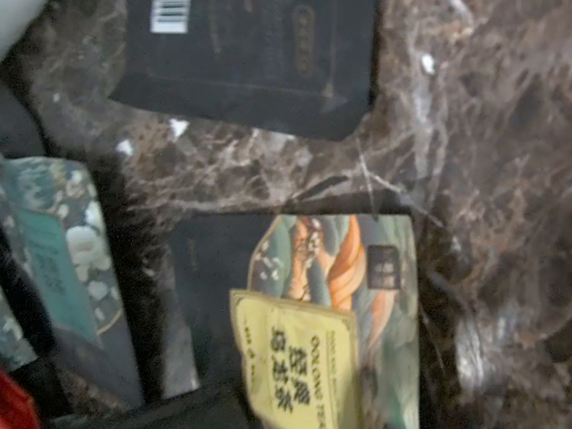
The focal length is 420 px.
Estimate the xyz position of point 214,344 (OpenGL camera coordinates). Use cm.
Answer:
(-2.0, -3.9, -14.5)

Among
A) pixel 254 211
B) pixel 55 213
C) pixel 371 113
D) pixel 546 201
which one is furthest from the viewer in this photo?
pixel 55 213

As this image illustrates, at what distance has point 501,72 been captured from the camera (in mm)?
74

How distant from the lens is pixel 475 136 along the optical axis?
79mm

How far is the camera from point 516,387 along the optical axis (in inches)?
3.23

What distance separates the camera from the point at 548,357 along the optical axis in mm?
76

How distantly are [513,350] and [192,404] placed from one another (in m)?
0.085

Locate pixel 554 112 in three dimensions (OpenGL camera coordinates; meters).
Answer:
(0.051, 0.018, -0.069)

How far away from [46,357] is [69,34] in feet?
0.427

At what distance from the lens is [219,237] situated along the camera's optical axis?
0.135 metres

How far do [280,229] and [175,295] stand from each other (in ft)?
0.177

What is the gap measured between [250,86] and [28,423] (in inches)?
6.88

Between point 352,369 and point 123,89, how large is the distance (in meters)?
0.108

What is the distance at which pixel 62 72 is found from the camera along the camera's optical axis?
6.87 inches

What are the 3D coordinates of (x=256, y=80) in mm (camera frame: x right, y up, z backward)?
(-6, 32, -111)

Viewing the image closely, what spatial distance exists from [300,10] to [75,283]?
0.404 feet

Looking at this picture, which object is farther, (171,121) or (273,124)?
(171,121)

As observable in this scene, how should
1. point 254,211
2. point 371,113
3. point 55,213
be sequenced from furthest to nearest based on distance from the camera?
point 55,213 > point 254,211 > point 371,113

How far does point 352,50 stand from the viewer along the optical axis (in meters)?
0.092

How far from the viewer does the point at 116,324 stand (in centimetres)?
16.7

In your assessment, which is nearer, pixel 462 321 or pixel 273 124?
pixel 462 321

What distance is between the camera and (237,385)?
5.50 inches
